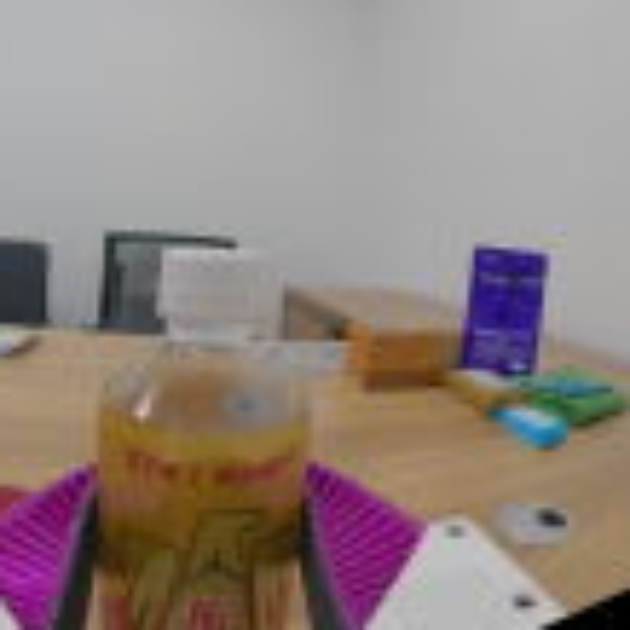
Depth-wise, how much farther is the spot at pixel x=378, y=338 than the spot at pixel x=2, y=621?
Around 57.7 centimetres

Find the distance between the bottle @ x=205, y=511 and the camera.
Around 10.4 centimetres

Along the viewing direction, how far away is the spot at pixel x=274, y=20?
Around 180.2 centimetres

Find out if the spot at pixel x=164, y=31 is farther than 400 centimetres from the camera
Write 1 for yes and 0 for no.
0

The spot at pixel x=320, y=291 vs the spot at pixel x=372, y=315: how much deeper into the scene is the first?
Around 43.8 centimetres

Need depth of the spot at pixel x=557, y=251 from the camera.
Around 110.8 centimetres

